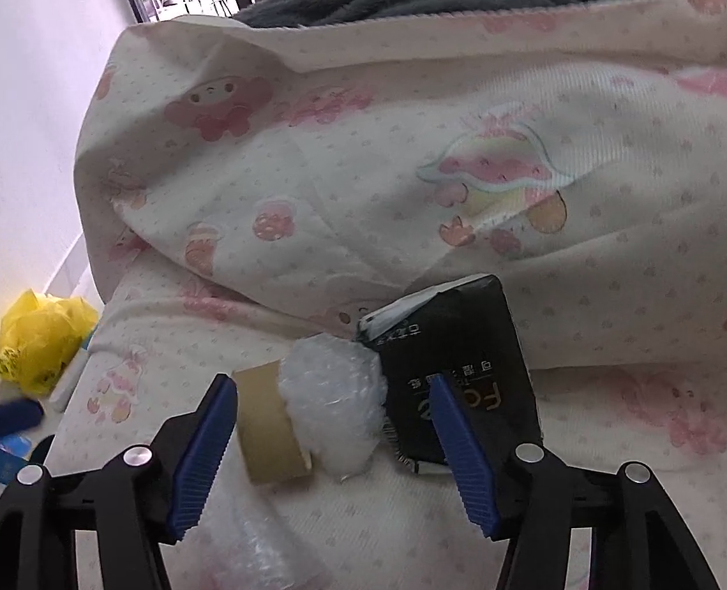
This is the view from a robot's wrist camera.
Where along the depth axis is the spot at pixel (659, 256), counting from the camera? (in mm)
It's 99 millimeters away.
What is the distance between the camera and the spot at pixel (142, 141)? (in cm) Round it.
Around 23 centimeters.
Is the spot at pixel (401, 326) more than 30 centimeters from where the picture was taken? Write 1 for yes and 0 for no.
0
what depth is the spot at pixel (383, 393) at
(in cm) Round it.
13 centimeters or so.
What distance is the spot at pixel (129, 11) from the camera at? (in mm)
Approximately 1444 millimeters.
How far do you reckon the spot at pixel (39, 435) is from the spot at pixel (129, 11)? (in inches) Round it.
approx 84 inches
